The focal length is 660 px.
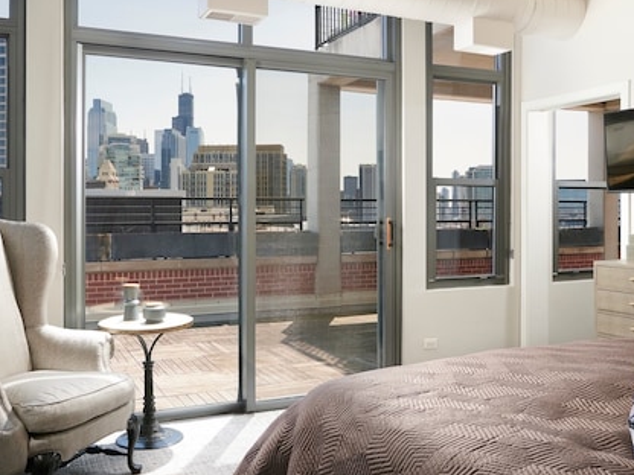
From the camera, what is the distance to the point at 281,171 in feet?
14.5

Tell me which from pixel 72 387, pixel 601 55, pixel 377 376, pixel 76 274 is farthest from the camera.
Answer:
pixel 601 55

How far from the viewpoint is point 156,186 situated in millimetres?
4100

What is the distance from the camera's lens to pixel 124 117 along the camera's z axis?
4.00 metres

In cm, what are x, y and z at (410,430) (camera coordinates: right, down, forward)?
(24, 49, 171)

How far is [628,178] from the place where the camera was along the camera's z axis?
4216 millimetres

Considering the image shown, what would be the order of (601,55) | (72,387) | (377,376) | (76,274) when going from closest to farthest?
1. (377,376)
2. (72,387)
3. (76,274)
4. (601,55)

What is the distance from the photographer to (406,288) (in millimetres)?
4813

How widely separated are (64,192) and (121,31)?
1023 millimetres

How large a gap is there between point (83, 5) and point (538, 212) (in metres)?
3.63

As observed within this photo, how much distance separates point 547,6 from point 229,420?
338 cm

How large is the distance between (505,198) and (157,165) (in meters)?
2.72

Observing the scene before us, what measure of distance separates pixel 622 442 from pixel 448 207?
3.53 metres

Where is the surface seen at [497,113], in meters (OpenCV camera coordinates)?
(1.43, -0.98, 5.26)

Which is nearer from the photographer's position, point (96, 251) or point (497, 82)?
point (96, 251)

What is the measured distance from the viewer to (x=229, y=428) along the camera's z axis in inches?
155

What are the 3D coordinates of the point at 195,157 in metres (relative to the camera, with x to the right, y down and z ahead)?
(-0.77, -0.51, 4.19)

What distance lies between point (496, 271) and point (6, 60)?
3757 mm

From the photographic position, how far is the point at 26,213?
144 inches

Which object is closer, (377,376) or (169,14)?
(377,376)

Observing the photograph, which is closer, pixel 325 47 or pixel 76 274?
pixel 76 274

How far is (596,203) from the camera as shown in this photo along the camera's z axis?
21.8ft

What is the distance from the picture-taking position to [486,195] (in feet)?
17.2
